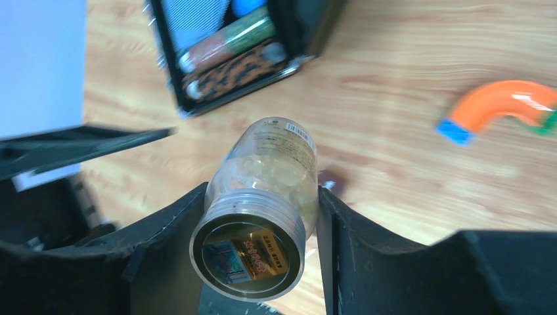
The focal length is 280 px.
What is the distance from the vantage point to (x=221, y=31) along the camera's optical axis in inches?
15.20

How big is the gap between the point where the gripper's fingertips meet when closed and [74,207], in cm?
15.1

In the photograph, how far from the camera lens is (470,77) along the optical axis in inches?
11.94

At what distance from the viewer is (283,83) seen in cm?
40.0

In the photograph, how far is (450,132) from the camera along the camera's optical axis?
29.9cm

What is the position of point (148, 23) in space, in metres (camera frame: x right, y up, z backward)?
(-0.228, 0.236, -0.501)

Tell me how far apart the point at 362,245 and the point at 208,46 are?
1.277 ft

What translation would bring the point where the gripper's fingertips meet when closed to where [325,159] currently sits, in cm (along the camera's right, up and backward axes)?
(7.4, 1.3, -23.4)

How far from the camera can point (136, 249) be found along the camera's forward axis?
2.70 inches

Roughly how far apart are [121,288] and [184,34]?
0.442 meters

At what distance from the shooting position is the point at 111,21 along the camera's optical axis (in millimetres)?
542

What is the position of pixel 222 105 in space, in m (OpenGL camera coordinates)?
(-0.085, 0.081, -0.449)

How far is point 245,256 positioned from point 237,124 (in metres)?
0.351

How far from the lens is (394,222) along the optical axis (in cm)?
35.3

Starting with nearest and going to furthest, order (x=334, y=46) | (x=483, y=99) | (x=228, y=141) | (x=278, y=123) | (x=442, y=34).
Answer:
1. (x=278, y=123)
2. (x=483, y=99)
3. (x=442, y=34)
4. (x=334, y=46)
5. (x=228, y=141)

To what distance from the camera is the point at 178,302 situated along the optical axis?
0.095 metres

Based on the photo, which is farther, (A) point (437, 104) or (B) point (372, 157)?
(B) point (372, 157)

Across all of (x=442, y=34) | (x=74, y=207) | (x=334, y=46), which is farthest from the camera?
(x=334, y=46)

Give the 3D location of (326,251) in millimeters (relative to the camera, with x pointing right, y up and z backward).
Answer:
(19, -36, -106)

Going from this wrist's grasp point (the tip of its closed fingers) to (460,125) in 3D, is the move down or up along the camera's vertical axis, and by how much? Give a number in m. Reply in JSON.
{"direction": "up", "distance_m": 0.049}

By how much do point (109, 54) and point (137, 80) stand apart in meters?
0.096

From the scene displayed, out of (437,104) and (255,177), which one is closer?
(255,177)

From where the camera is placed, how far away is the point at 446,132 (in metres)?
0.300

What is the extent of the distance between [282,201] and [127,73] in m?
0.549

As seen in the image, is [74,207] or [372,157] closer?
[74,207]

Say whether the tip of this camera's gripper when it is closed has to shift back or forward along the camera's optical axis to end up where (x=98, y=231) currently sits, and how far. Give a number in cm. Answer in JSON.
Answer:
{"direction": "forward", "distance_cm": 5.4}

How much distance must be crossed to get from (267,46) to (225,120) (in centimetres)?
13.8
